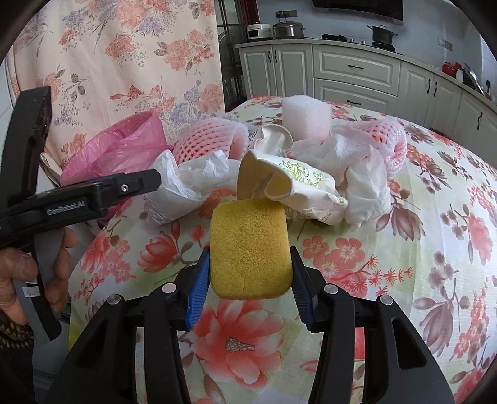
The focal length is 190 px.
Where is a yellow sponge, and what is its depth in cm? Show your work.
Pixel: (251, 261)
Edge pixels: (210, 250), (288, 248)
Size in pixels = √((288 − 210)² + (250 − 248)²) = 78 px
True size ≈ 4.7 cm
Distance = focal length × true size / size in pixels = 190 × 4.7 / 78 = 11.4 cm
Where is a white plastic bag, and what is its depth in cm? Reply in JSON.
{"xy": [185, 187], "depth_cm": 18.4}
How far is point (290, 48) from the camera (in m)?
1.214
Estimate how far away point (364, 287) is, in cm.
13.0
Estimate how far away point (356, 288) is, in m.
0.131
